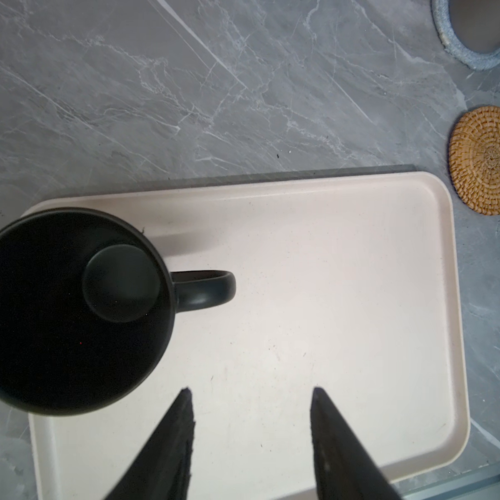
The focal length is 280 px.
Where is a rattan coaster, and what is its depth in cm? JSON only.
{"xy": [488, 144], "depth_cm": 29.4}
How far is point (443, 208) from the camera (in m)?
0.278
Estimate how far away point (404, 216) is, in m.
0.277
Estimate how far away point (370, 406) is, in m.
0.270
